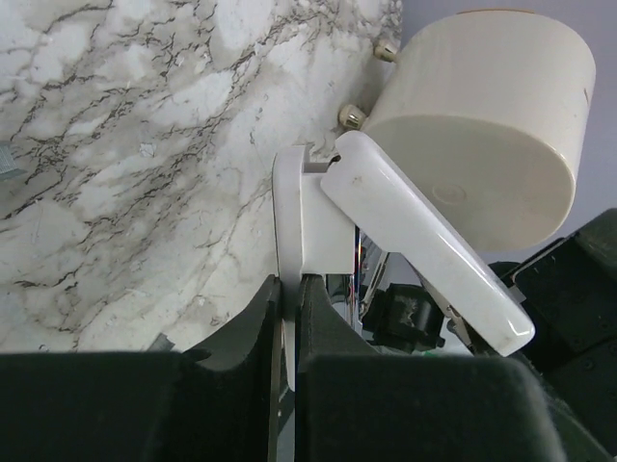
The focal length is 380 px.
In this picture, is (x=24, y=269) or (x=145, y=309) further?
(x=145, y=309)

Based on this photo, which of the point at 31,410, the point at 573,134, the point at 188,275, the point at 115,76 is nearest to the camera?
the point at 31,410

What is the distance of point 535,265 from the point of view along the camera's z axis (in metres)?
0.198

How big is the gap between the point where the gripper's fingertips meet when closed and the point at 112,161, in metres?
0.121

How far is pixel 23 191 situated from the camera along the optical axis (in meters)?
0.161

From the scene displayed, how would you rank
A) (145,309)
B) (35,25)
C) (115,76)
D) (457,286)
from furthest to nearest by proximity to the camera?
(145,309), (115,76), (35,25), (457,286)

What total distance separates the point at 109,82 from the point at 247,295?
209mm

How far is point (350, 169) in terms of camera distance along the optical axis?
11.9 cm

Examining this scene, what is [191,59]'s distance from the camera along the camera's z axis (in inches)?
8.91

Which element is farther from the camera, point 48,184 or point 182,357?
point 48,184

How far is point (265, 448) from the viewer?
0.230ft

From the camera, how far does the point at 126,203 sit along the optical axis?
20.8cm

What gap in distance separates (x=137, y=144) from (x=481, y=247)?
42.6cm

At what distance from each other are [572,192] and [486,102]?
0.118 metres

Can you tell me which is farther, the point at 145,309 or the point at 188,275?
the point at 188,275

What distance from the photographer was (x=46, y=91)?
160 millimetres

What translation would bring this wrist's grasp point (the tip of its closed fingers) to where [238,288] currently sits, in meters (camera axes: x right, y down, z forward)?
(-0.056, 0.027, 0.178)

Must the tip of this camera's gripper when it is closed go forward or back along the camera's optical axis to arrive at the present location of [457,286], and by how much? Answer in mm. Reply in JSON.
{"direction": "back", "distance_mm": 18}

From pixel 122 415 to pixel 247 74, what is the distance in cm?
28.0

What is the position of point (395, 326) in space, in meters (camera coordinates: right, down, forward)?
(0.106, 0.115, 0.478)

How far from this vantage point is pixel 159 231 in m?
0.234

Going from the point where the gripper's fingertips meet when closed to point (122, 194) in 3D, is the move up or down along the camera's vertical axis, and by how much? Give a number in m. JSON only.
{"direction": "up", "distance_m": 0.041}

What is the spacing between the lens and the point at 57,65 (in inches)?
6.38

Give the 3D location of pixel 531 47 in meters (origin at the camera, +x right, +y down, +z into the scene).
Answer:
(0.218, -0.187, 0.371)

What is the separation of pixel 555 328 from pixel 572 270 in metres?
0.032

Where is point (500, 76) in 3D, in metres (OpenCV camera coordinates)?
(0.181, -0.153, 0.359)

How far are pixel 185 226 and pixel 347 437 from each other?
0.793 feet
